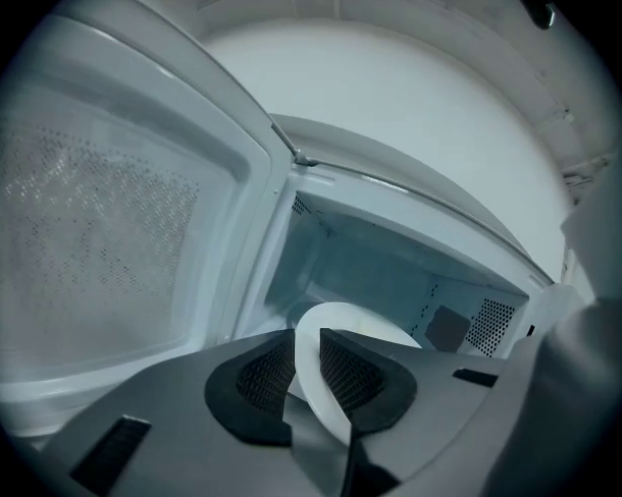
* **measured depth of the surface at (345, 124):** 62 cm
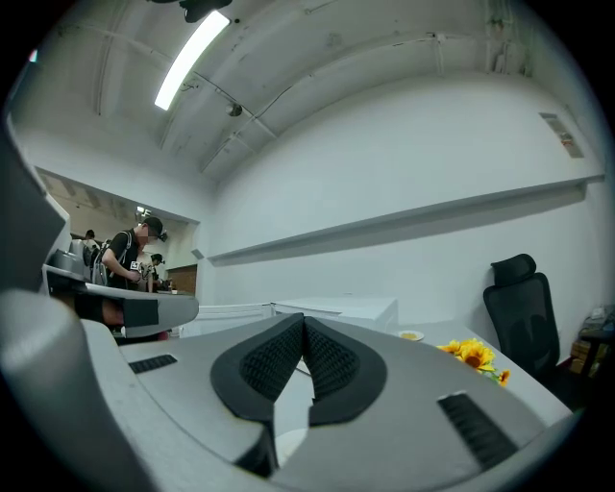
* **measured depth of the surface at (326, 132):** 130 cm
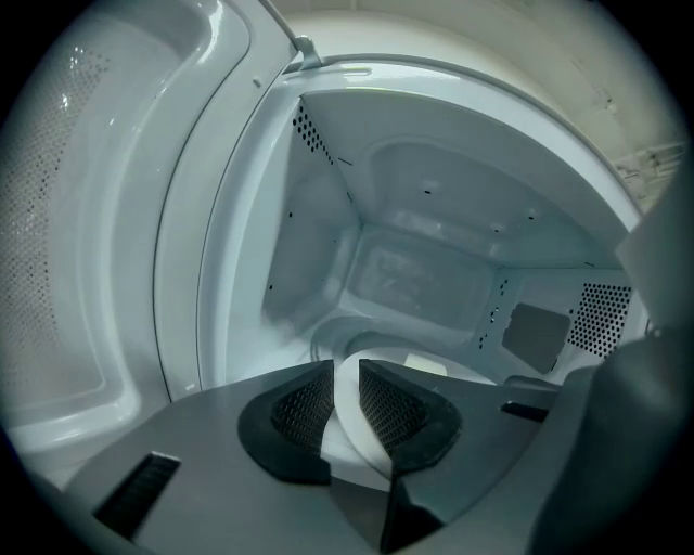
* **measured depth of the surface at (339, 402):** 10 cm
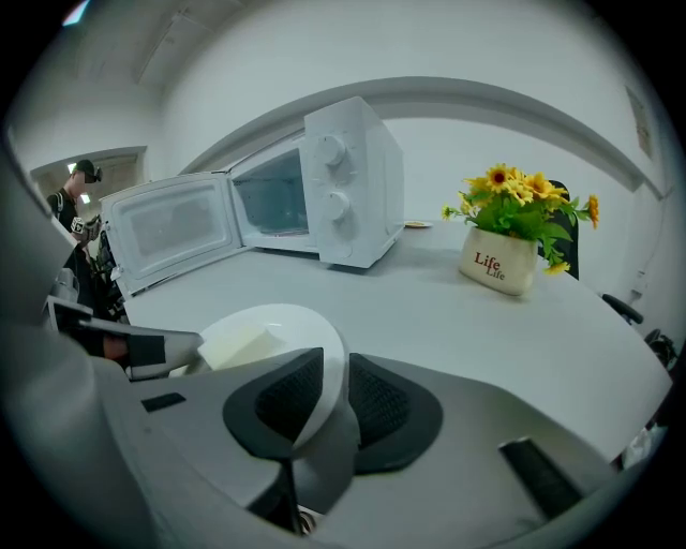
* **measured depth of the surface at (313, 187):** 24 cm
